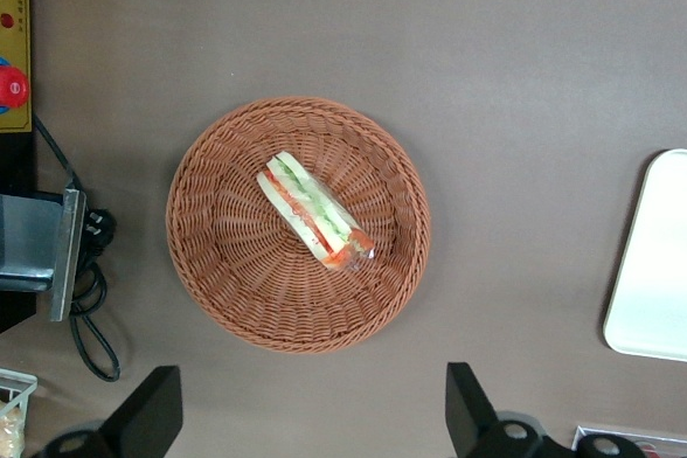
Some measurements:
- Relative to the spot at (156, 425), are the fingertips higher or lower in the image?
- In the image, the fingertips appear higher than the spot at (156, 425).
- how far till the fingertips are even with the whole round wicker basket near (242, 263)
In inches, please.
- Roughly 14.9 in.
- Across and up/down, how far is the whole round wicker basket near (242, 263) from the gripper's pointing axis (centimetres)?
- It's 14.8 cm left and 6.7 cm down in the gripper's frame.
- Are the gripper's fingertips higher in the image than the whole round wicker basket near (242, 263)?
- No.
